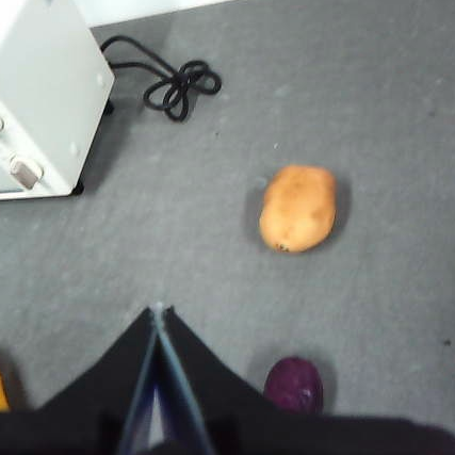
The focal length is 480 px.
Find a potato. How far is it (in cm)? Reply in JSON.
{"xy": [298, 210], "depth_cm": 41.7}
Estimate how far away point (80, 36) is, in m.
0.59
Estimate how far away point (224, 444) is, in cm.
6.3
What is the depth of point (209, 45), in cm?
69.3
